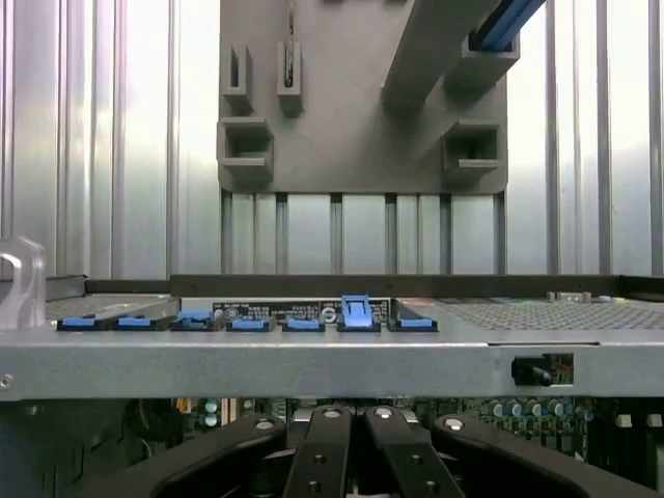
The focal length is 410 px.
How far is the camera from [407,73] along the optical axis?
9.68 inches

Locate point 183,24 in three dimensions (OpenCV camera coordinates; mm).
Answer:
(-110, -170, 300)

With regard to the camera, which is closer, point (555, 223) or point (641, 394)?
point (641, 394)

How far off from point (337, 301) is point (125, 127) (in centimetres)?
20.0

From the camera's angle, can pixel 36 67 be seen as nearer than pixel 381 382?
No

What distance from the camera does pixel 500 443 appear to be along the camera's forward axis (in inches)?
3.64

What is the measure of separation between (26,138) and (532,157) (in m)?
0.372

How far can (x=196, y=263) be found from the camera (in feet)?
0.967

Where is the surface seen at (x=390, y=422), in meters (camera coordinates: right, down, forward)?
(0.015, 0.043, 0.105)

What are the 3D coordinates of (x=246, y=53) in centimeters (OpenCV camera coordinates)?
(-5.8, -13.7, 27.8)

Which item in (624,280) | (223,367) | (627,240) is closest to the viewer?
(223,367)

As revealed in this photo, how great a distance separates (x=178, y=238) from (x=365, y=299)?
178mm

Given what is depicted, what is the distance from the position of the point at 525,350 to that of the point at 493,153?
168mm

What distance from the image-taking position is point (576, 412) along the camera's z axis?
0.277 m

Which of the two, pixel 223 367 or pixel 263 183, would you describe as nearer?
pixel 223 367

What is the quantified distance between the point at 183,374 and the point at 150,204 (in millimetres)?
204

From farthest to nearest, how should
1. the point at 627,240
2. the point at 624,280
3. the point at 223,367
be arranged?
the point at 627,240
the point at 624,280
the point at 223,367

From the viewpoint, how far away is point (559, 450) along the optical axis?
0.273 m

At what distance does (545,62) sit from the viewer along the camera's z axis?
0.305 m

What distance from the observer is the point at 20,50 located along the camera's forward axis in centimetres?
29.6

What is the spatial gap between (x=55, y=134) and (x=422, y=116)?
0.268m

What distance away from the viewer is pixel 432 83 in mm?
262

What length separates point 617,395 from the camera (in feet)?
0.417
